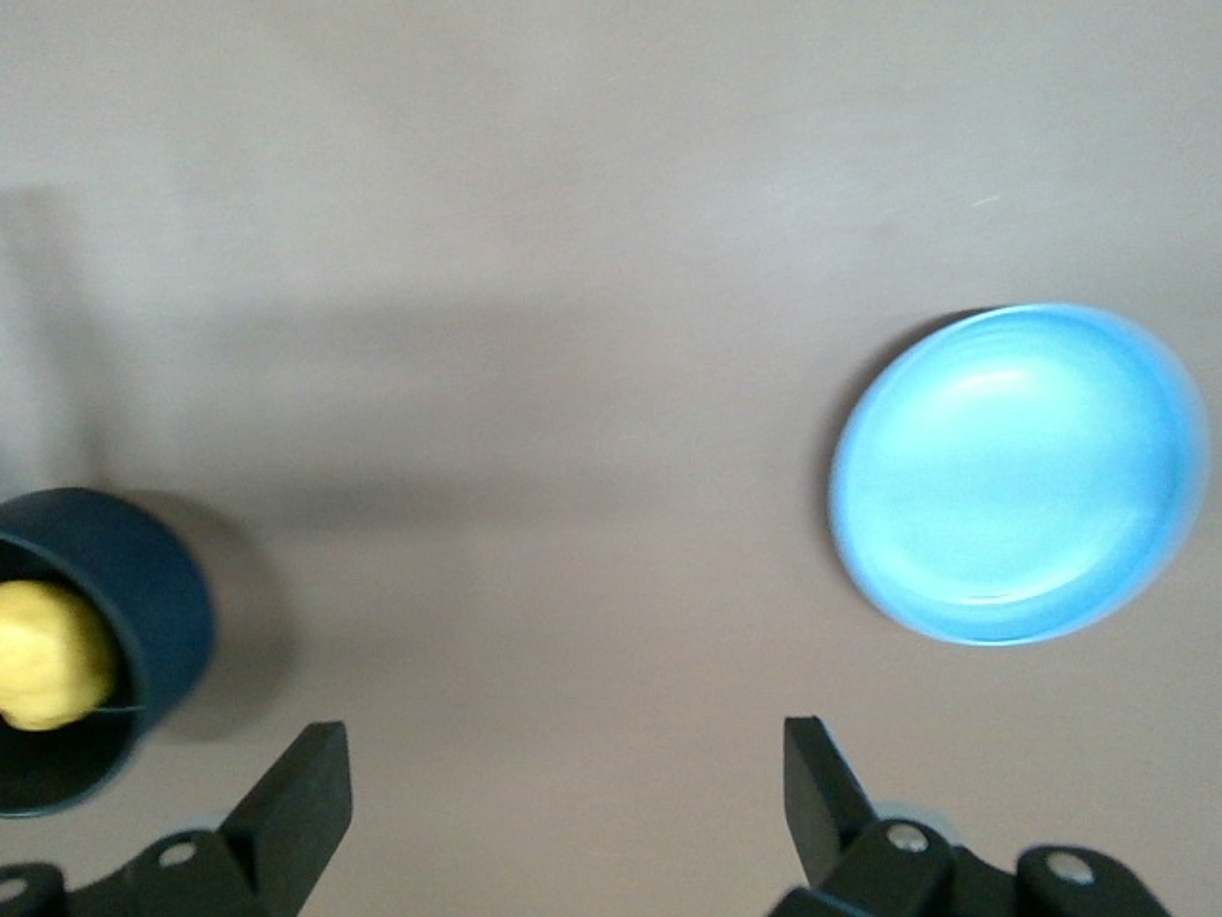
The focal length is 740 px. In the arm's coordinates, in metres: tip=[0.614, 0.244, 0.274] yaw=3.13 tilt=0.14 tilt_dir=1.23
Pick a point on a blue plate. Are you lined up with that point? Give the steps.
Blue plate: at (1020, 467)
Spot straight below the gripper: (613, 449)
Gap right in the image ~ 0.234 m
Gap up in the image ~ -0.009 m
Image right, in the arm's axes = (cos(yaw), sin(yaw)) = (cos(3.13), sin(3.13)) = (-1.000, 0.012)
Image up, in the arm's axes = (-sin(yaw), cos(yaw)) = (-0.012, -1.000)
Move = gap right * image right + gap up * image up = 0.234 * (-1.000, 0.012) + (-0.009) * (-0.012, -1.000) = (-0.234, 0.012) m
Target = tip + move = (0.614, 0.244) + (-0.234, 0.012) = (0.380, 0.256) m
Distance to move = sqrt((-0.234)**2 + 0.012**2) = 0.234 m
Lined up (within 0.02 m)? 0.234 >= 0.02, so no
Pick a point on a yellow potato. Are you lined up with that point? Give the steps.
Yellow potato: at (58, 648)
Spot straight below the gripper: (613, 449)
Gap right in the image ~ -0.320 m
Gap up in the image ~ -0.107 m
Image right, in the arm's axes = (cos(yaw), sin(yaw)) = (cos(3.13), sin(3.13)) = (-1.000, 0.012)
Image up, in the arm's axes = (-sin(yaw), cos(yaw)) = (-0.012, -1.000)
Move = gap right * image right + gap up * image up = -0.320 * (-1.000, 0.012) + (-0.107) * (-0.012, -1.000) = (0.321, 0.103) m
Target = tip + move = (0.614, 0.244) + (0.321, 0.103) = (0.935, 0.347) m
Distance to move = sqrt(0.321**2 + 0.103**2) = 0.337 m
Lined up (within 0.02 m)? 0.337 >= 0.02, so no
